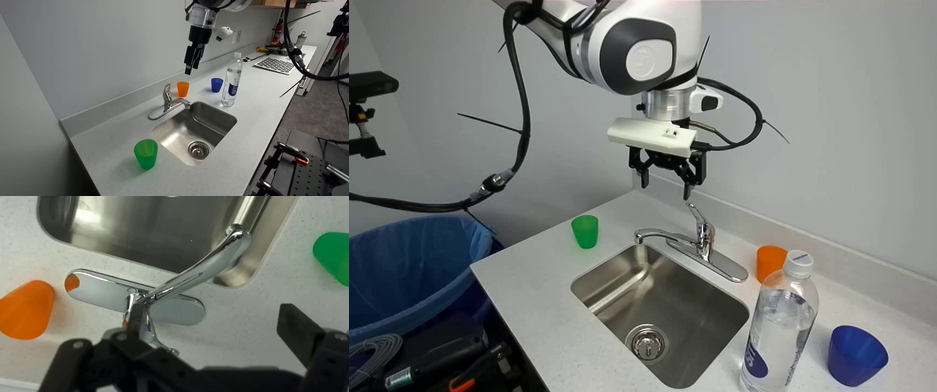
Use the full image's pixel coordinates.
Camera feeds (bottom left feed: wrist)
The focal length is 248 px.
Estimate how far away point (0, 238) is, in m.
0.39
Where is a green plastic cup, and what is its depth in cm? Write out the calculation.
Location: (347, 259)
Endpoints: (345, 232), (345, 286)
Size in pixels = 286 - 232 = 54 px
Actual size ≈ 8.2 cm
Depth = focal length × actual size / size in pixels = 248 × 8.2 / 54 = 37.7 cm
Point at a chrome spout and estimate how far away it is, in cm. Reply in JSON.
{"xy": [199, 274], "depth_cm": 29.9}
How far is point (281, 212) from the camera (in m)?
0.44
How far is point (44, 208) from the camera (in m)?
0.40
